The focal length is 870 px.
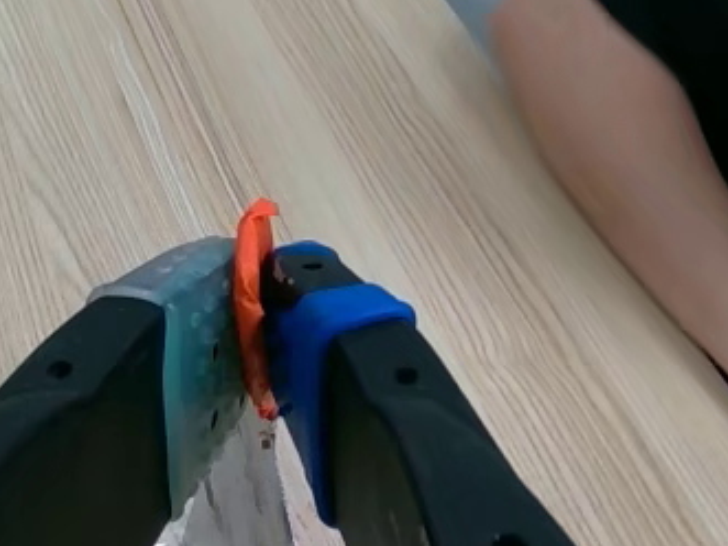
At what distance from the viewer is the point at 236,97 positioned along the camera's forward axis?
0.492 m

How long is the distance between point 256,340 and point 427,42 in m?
0.489

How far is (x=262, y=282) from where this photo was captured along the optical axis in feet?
0.401

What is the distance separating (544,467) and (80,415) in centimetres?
35.5

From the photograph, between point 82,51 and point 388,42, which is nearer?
point 82,51

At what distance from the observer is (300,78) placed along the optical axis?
0.518 meters

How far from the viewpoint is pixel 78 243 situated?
402mm

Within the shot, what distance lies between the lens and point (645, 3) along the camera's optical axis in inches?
18.92

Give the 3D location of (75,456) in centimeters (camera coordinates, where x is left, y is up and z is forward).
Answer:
(2.7, -1.7, 8.1)

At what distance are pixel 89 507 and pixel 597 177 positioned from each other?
0.437m

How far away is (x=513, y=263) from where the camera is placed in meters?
0.482

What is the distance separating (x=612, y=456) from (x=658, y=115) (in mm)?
194

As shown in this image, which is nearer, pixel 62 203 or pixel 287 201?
pixel 62 203

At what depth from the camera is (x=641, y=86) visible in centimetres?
48.7

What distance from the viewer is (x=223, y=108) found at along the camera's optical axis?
0.484m

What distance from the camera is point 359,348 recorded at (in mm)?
96

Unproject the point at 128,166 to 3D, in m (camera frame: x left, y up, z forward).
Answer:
(0.121, 0.055, 0.438)

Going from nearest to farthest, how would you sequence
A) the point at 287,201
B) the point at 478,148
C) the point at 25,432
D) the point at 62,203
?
1. the point at 25,432
2. the point at 62,203
3. the point at 287,201
4. the point at 478,148

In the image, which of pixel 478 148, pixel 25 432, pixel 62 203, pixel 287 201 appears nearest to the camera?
pixel 25 432

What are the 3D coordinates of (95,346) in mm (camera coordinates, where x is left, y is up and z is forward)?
(29, -8, 91)

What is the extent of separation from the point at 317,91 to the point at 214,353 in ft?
1.369
